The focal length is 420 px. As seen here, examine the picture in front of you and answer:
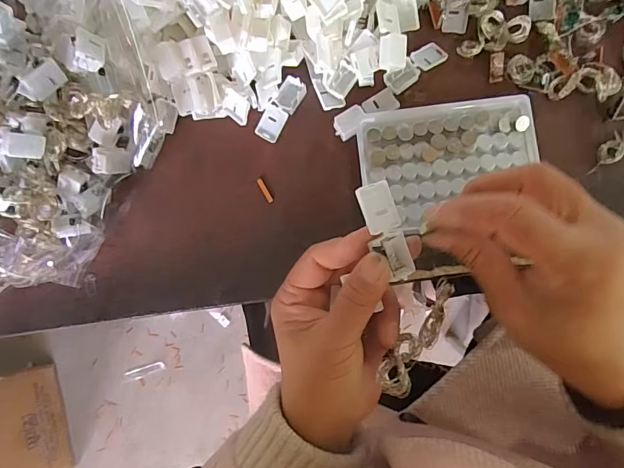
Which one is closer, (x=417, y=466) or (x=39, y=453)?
(x=417, y=466)

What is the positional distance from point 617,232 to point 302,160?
0.230 metres

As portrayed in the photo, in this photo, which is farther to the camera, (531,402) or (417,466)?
(531,402)

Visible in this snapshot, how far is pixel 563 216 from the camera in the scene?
0.632 feet

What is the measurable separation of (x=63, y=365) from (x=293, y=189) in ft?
3.374

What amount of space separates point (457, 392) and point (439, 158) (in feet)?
0.669

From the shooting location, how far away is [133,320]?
1.094m

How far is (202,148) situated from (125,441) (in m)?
0.983

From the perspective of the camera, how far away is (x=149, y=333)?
3.562ft

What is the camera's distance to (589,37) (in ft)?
1.111

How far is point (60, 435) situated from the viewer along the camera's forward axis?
102.7 centimetres

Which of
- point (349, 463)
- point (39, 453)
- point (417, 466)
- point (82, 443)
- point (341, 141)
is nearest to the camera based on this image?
point (417, 466)

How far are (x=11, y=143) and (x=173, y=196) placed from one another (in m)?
0.119

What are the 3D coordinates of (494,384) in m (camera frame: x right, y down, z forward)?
(0.161, 0.133, 0.374)

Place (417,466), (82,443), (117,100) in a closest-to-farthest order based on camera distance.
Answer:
(417,466), (117,100), (82,443)

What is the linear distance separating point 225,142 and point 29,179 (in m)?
0.153

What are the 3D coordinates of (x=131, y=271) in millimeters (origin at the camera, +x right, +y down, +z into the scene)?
(-151, 32, 356)

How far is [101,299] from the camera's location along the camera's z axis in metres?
0.355

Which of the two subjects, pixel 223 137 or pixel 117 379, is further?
pixel 117 379

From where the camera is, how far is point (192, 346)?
107.3 centimetres

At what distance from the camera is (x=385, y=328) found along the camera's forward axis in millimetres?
251

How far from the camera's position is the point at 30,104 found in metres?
0.332

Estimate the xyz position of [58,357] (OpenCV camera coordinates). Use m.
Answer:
(-0.651, 0.317, 1.088)
